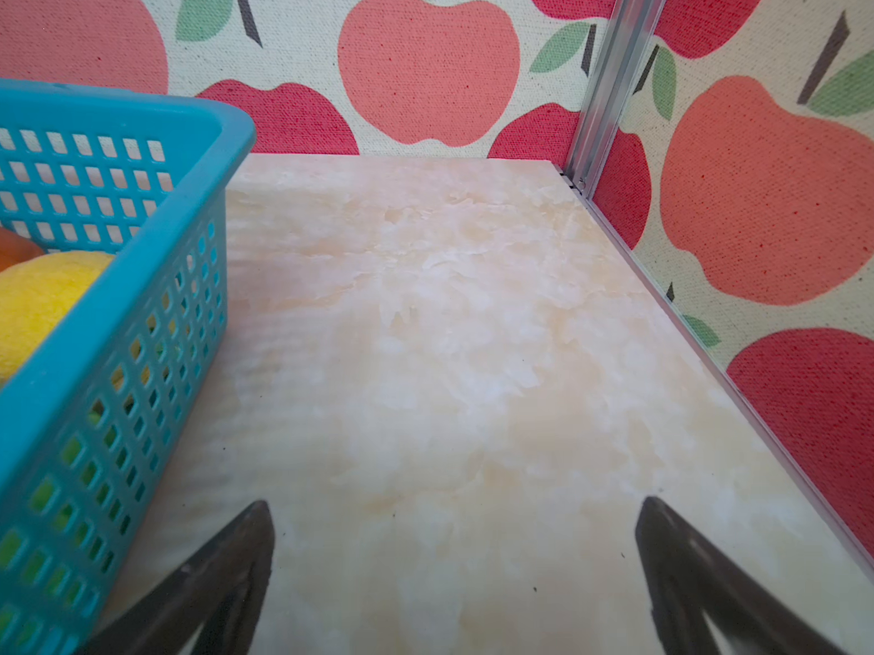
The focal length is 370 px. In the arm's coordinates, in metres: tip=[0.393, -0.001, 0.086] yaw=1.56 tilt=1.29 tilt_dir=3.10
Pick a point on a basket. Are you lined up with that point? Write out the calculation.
Basket: at (87, 167)
Spot straight below the gripper: (429, 593)
Offset right in the image ≈ -0.188 m
Offset up in the image ≈ 0.151 m
Image right, in the arm's axes = (cos(yaw), sin(yaw)) = (cos(1.56), sin(1.56)) = (0.011, 1.000)
Image up, in the arm's axes = (-sin(yaw), cos(yaw)) = (-1.000, 0.011)
Move = offset right × image right + offset up × image up = -0.188 × (0.011, 1.000) + 0.151 × (-1.000, 0.011) = (-0.153, -0.186) m
Goal = tip + move = (0.393, -0.001) + (-0.153, -0.186) = (0.240, -0.187) m
Distance to move = √((-0.153)² + (-0.186)²) = 0.241 m
Lined up (within 0.02 m)? 0.241 ≥ 0.02, so no
